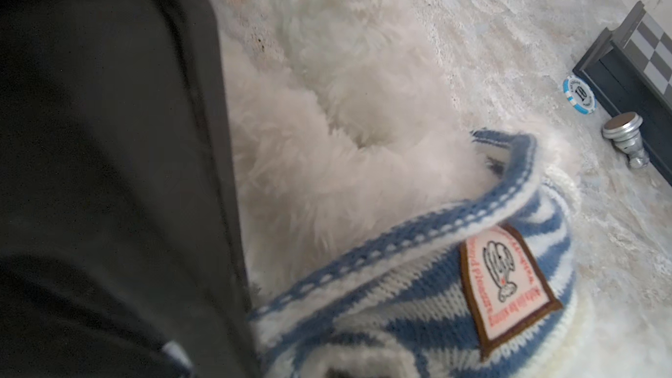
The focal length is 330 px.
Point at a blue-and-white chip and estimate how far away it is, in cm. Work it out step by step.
Pixel: (580, 94)
Edge pixels: (566, 77), (592, 112)
Size in pixels = √((592 - 566)² + (112 - 77)²) = 44 px
True size ≈ 4.0 cm
Depth = focal length · true size / size in pixels = 330 · 4.0 / 44 = 30.0 cm
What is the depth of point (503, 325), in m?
0.092
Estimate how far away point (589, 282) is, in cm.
24.4
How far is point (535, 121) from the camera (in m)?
0.285
